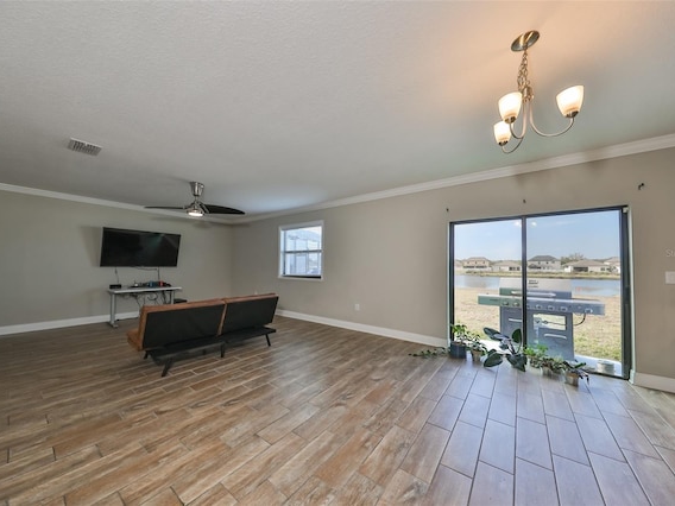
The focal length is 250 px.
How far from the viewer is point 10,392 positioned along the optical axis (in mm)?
2377

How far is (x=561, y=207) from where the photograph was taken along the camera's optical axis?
3340mm

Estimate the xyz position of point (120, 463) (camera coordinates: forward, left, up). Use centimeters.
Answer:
(158, 142, -137)

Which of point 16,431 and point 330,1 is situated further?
point 16,431

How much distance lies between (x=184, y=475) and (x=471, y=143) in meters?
3.84

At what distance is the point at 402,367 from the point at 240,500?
233 centimetres

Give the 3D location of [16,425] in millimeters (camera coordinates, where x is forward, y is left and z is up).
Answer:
(1904, 2567, -1379)

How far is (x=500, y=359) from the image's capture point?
333cm

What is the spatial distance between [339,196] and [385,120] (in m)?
2.69

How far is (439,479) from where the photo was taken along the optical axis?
158 cm

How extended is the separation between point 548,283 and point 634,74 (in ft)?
7.90

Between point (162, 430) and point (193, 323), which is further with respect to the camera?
point (193, 323)

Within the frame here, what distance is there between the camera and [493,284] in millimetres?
3863

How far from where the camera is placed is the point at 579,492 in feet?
5.01

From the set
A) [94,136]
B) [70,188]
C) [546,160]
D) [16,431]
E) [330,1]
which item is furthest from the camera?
[70,188]

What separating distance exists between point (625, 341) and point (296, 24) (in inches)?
179

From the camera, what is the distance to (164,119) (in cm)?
233

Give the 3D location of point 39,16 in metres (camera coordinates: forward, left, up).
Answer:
(1.32, 1.64, 1.30)

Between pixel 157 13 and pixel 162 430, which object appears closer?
pixel 157 13

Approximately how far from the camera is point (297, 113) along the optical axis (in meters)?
2.26

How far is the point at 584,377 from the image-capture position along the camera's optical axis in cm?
301

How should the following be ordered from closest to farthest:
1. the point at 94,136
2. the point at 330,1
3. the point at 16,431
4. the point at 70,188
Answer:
1. the point at 330,1
2. the point at 16,431
3. the point at 94,136
4. the point at 70,188

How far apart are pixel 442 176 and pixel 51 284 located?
7397mm
